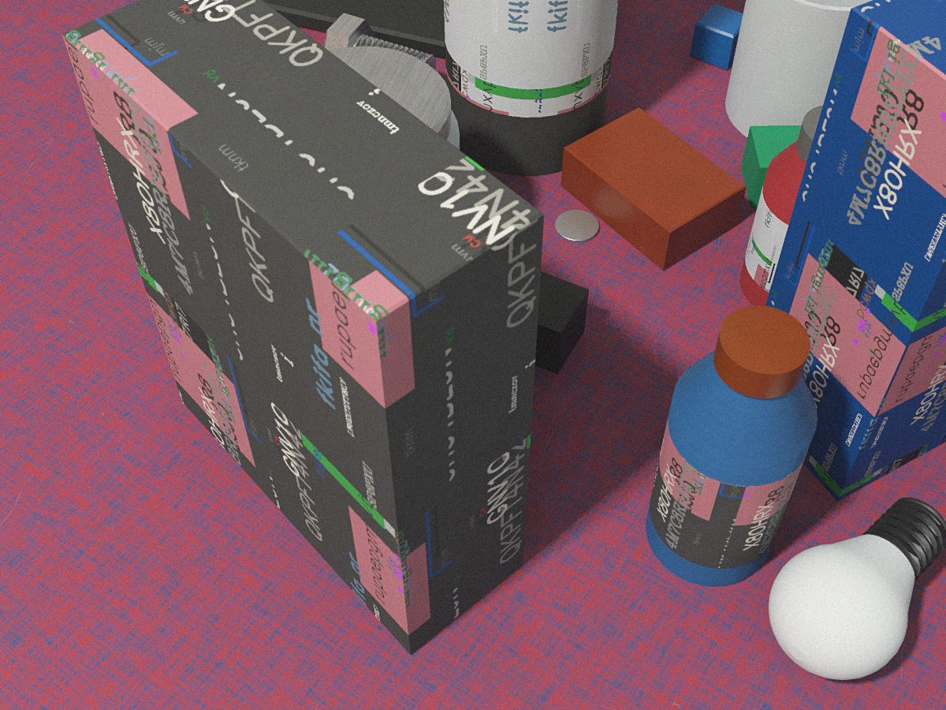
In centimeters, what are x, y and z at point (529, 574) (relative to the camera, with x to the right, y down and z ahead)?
(2.3, 8.9, 47.3)

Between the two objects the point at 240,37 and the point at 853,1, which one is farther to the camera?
the point at 853,1

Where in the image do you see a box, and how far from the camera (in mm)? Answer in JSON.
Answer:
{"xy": [328, 293], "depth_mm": 313}

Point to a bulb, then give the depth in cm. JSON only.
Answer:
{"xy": [855, 593], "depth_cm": 41.3}

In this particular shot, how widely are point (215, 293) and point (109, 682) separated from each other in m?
0.162

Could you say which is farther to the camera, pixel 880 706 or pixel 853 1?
pixel 853 1

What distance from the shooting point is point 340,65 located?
36.3 cm

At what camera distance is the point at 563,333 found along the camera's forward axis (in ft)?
1.702

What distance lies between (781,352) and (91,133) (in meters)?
0.427

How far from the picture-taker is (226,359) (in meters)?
0.430

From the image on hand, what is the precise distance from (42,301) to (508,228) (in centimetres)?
33.3

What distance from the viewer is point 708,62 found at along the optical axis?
68.3cm

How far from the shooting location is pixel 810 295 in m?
0.453

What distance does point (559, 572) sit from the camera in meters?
0.474

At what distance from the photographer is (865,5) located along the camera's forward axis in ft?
1.222

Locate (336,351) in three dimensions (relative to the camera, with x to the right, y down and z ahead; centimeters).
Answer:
(-3.9, -0.1, 33.3)

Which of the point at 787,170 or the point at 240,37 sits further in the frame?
the point at 787,170

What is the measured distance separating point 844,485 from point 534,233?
229mm

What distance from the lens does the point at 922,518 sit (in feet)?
1.469
